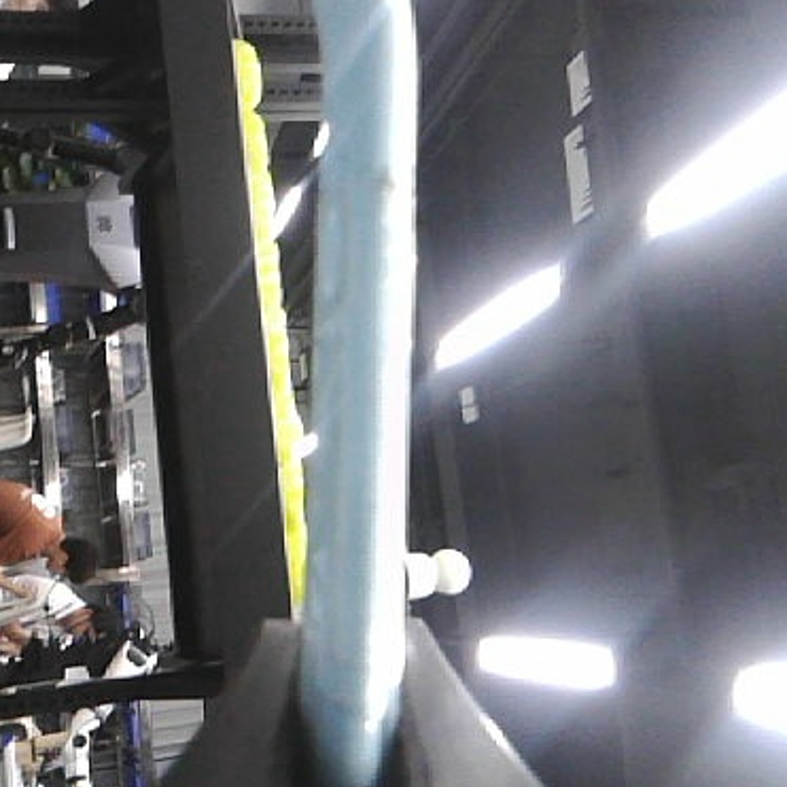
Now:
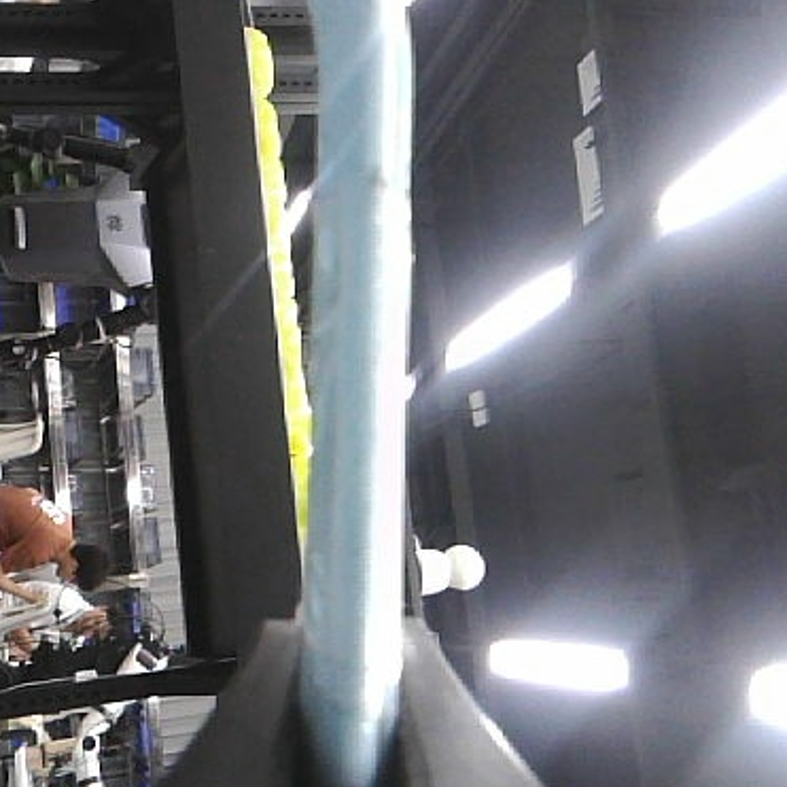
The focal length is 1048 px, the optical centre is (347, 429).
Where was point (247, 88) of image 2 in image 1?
[234, 97]
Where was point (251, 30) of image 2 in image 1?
[238, 42]
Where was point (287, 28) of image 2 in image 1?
[275, 37]
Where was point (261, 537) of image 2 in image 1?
[248, 544]
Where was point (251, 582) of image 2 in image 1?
[237, 589]
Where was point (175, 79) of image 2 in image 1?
[163, 86]
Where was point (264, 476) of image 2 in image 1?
[250, 483]
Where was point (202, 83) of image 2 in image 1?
[190, 93]
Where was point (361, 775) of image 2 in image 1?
moved
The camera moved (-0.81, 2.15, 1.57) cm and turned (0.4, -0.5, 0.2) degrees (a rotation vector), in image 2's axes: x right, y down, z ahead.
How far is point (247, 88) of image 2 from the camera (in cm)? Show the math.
Match in image 1: (234, 97)
Lens distortion: small
With the camera's turn undone = (234, 97) rotated by (-0.4, 0.5, -0.2) degrees = (242, 106)
Disparity in y = 106 − 88 = 18 px
Pixels from centre = 106 − 429 = -323 px
Depth = (focal length × move down − pixels from centre × move ahead) / disparity = (1048 × 2.15 − (-323) × 1.57) / 18 = (2253.2 − (-507.11)) / 18 = 2760.31 / 18 = 153.4 cm
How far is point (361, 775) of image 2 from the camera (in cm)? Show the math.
Match in image 1: it moved, so can't triangulate
Estimated depth ≈ 9.7 cm
